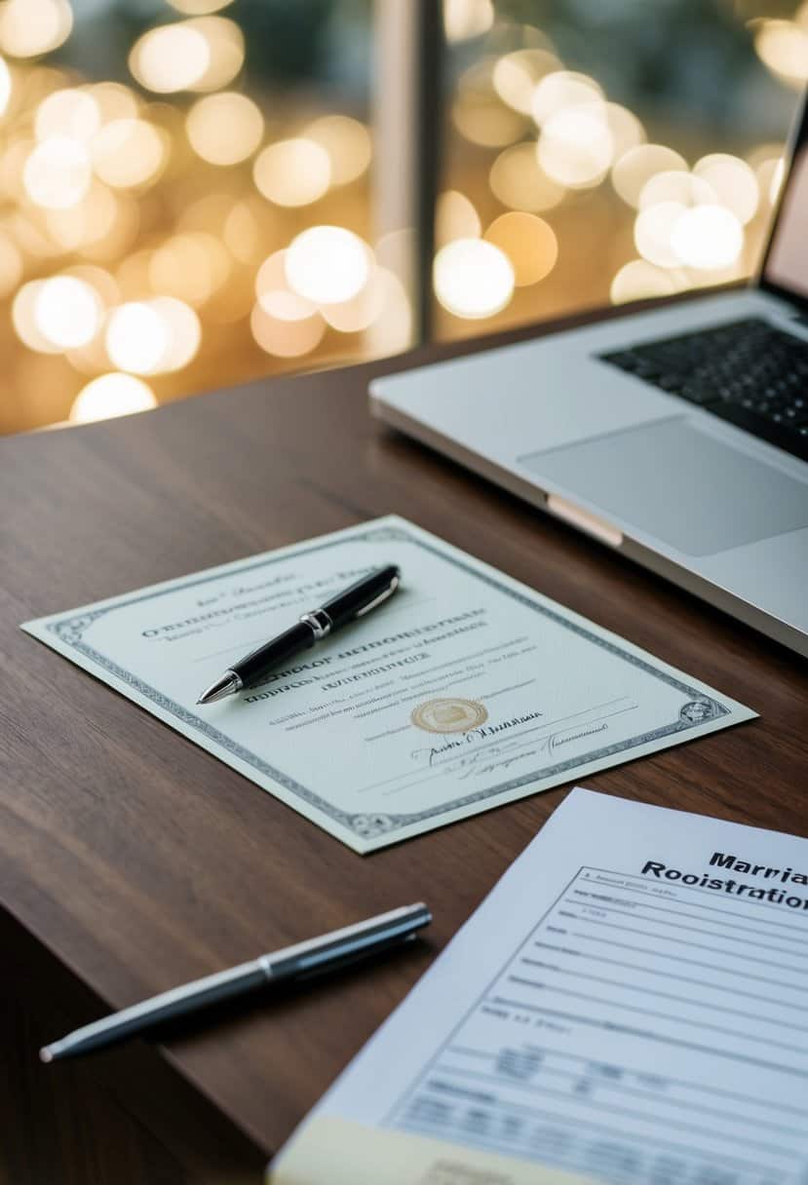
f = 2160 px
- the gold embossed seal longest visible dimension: 1.2 inches
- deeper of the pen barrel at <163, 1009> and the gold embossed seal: the gold embossed seal
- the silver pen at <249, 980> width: 0.3 inches
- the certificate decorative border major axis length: 10.4 inches
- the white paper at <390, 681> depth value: 34.2 inches
